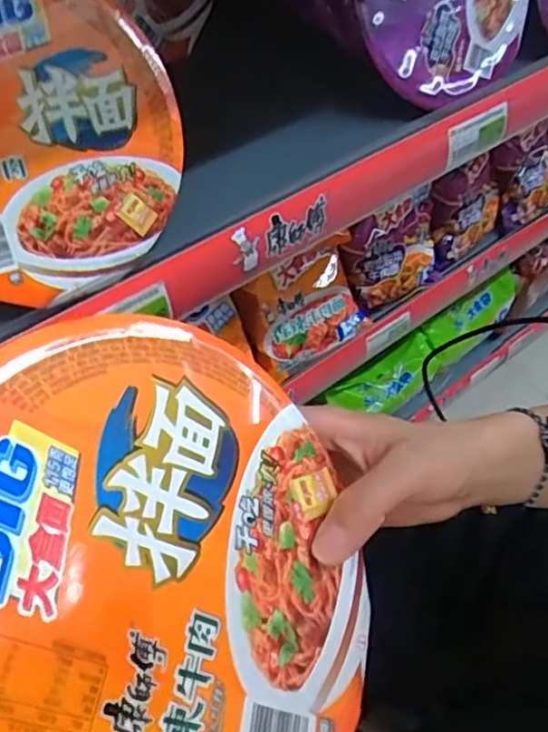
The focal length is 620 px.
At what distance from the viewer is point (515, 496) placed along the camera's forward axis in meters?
0.34

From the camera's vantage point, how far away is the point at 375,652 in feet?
1.63

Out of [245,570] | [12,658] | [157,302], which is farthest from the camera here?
[157,302]

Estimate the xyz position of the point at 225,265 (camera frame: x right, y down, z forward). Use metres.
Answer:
(-0.036, -0.074, 0.458)

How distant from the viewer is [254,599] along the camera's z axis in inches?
9.14

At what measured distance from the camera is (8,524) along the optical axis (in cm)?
18.3

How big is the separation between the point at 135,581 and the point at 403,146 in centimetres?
42.1

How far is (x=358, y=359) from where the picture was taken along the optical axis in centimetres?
78.1

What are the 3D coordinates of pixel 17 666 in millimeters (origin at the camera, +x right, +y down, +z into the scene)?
(-71, 83, 173)

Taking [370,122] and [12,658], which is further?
[370,122]

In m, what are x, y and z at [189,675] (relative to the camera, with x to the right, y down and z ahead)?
(-0.028, 0.102, 0.205)

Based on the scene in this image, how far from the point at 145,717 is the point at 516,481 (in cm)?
22.0

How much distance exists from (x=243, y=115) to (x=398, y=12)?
0.18 m

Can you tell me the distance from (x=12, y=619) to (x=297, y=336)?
544 mm

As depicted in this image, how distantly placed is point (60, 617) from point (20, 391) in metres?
0.07

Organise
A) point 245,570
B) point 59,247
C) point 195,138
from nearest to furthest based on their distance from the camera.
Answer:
1. point 245,570
2. point 59,247
3. point 195,138

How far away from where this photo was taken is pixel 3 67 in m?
0.34

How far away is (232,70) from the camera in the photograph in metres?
0.59

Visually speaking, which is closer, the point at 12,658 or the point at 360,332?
the point at 12,658

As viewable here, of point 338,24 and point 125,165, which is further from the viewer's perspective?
point 338,24

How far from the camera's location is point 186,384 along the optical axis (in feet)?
0.80

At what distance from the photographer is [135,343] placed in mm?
232

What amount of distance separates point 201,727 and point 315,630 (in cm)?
5.9
